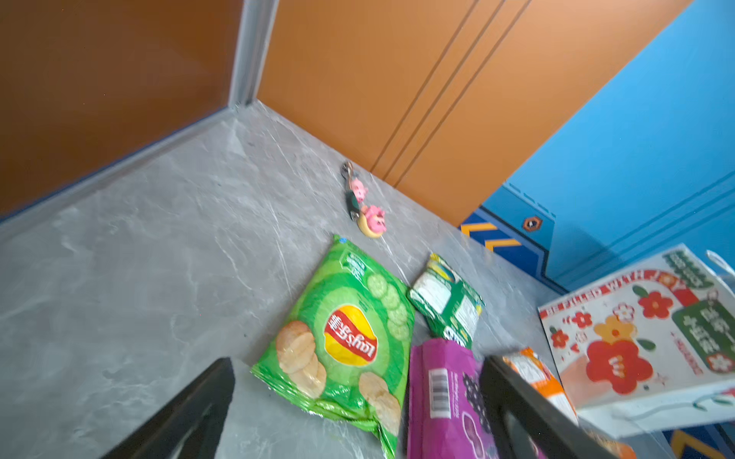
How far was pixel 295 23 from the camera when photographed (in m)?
0.507

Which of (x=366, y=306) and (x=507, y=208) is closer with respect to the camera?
(x=366, y=306)

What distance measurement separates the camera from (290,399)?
256 millimetres

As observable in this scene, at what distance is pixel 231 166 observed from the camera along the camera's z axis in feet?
1.407

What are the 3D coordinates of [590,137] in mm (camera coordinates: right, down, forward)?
(473, -165, 522)

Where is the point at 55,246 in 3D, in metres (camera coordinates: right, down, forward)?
(-0.299, 0.020, 0.253)

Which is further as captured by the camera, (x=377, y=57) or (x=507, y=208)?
(x=507, y=208)

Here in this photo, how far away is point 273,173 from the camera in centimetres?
46.8

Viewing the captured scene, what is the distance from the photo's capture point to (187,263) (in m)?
0.303

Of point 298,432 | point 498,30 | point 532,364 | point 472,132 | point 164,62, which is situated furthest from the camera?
point 472,132

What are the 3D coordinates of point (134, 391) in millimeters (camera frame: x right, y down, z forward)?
(-190, 133, 219)

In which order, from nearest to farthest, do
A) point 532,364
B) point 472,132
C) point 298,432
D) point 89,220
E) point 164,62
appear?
point 298,432, point 89,220, point 164,62, point 532,364, point 472,132

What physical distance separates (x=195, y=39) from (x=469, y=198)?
623mm

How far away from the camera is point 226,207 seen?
0.376 meters

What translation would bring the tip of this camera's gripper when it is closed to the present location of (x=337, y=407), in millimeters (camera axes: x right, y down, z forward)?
(-21, 129, 177)

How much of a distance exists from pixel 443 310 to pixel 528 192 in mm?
386

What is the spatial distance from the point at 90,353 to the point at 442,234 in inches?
23.59

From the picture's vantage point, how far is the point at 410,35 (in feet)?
1.586

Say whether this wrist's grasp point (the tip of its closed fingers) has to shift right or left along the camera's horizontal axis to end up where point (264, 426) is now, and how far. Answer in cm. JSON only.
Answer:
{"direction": "left", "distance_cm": 8.9}

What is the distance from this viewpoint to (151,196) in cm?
33.1

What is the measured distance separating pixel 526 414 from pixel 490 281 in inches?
23.28

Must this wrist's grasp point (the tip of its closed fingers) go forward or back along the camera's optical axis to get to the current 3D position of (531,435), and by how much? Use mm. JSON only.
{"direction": "back", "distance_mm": 23}

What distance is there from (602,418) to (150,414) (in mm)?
684

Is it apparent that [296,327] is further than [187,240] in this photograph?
No

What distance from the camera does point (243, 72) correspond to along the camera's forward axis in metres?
0.554

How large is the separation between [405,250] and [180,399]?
47.0cm

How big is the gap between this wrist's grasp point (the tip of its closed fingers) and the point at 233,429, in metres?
0.218
